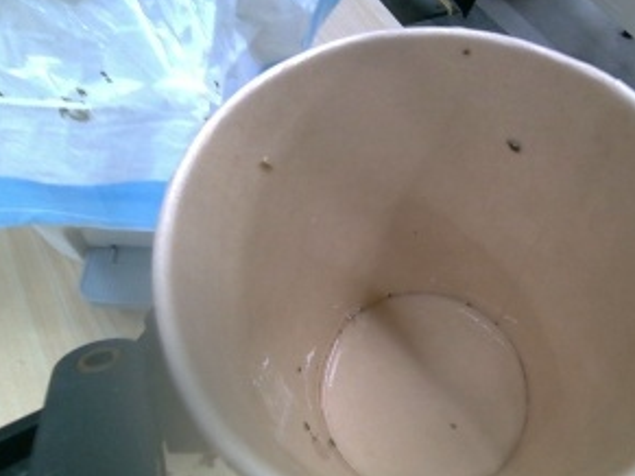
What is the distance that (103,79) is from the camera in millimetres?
152

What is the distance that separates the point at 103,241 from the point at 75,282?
0.048 metres

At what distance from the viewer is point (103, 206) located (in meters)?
0.175

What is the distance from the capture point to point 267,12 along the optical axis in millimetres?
171

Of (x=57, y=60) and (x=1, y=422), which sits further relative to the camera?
(x=1, y=422)

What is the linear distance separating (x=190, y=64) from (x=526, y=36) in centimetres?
179.2

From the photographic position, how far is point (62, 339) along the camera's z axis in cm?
32.2

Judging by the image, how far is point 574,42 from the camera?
162.2cm

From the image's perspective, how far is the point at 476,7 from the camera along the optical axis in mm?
1657

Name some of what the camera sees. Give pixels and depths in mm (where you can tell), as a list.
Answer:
- white-and-blue bag (68, 90): 153 mm
- cup (430, 243)

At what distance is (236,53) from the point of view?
0.165 meters

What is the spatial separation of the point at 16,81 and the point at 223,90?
0.062 metres

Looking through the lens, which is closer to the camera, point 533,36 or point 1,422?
point 1,422

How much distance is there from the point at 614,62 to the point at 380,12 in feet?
4.941

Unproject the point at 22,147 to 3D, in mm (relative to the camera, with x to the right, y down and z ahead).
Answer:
(-98, -30, 169)

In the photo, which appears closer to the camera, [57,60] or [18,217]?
[57,60]

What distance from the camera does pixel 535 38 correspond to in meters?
1.610

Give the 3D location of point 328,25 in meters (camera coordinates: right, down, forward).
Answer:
(0.013, -0.228, 0.506)
